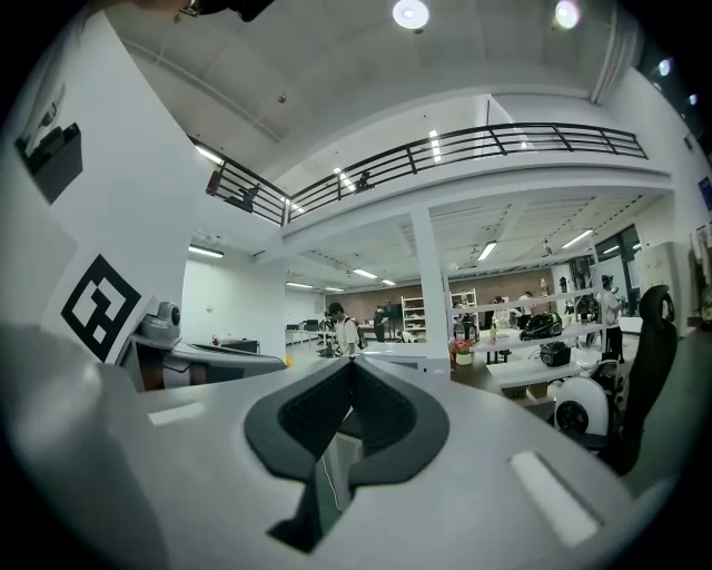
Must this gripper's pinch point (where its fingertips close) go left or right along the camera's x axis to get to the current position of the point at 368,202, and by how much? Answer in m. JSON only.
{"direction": "right", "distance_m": 0.171}

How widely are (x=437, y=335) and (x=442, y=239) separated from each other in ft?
7.609

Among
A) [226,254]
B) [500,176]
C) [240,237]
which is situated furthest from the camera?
[226,254]

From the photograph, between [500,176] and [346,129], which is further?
[346,129]

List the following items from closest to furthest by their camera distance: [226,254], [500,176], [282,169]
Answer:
[500,176], [226,254], [282,169]

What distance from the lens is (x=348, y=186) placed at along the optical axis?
253.5 centimetres

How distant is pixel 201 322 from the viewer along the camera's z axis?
2.409 metres

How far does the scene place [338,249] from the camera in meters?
3.590

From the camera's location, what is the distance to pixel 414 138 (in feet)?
11.984

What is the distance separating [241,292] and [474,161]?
4.474m

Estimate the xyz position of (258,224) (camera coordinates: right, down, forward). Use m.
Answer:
(-1.620, -0.944, 2.499)

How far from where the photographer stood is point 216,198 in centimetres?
188.0

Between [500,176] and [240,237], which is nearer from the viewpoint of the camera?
[500,176]

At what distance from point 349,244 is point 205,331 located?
128.78 inches

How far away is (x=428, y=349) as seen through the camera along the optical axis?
2.495ft

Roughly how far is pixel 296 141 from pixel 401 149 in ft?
8.895

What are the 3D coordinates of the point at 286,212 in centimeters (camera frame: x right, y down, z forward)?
(-146.1, -145.0, 324.8)

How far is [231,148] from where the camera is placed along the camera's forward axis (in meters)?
3.298

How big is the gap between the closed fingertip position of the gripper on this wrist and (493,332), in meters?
1.951

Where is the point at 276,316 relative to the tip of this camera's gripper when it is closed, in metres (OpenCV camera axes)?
(-2.006, 0.853, 3.876)

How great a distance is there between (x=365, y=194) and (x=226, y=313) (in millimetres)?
3351

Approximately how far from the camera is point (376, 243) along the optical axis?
333.5cm

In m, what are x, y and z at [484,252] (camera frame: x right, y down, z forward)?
(2.575, -0.578, 2.871)

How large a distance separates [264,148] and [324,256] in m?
3.482

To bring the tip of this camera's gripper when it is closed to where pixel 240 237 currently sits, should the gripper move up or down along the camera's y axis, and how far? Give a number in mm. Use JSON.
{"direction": "up", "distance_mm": 762}

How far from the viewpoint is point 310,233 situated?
254.4 cm

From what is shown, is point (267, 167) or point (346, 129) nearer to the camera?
point (346, 129)
